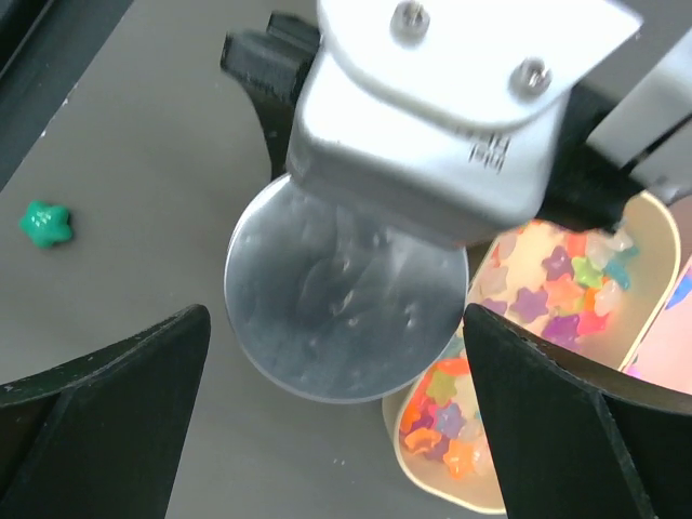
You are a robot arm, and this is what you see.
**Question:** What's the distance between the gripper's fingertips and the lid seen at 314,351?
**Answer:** About 0.5 in straight-line.

